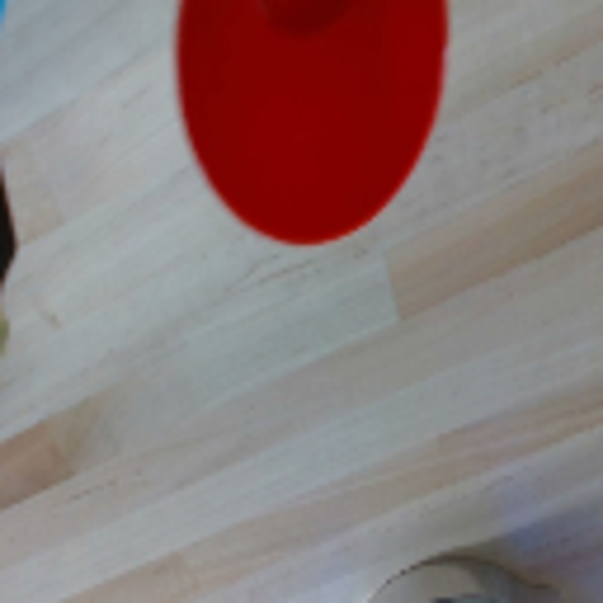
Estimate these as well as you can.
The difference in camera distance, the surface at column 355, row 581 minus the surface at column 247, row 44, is 185 millimeters.
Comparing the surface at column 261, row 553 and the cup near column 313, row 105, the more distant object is the surface at column 261, row 553.
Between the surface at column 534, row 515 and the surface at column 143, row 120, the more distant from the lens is the surface at column 534, row 515.
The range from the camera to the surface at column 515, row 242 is 282 millimeters.
